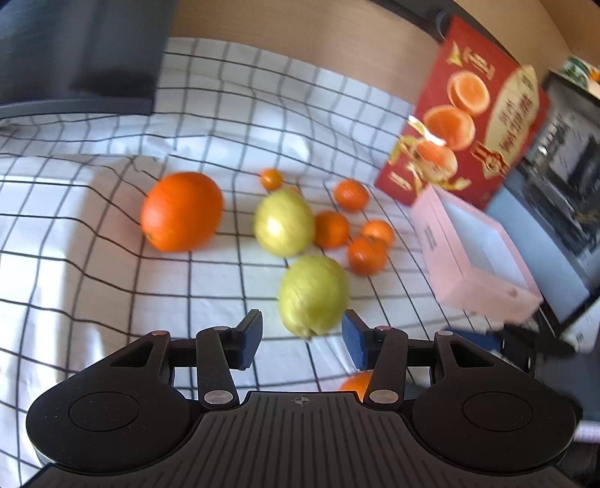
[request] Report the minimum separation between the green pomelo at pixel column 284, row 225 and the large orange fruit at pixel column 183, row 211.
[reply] 0.032 m.
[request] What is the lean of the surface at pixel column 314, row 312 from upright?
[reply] 40 deg.
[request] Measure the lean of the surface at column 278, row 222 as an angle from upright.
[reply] 38 deg.
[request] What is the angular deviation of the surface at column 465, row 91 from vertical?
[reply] 8 deg.
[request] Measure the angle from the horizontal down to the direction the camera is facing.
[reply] 40 deg.
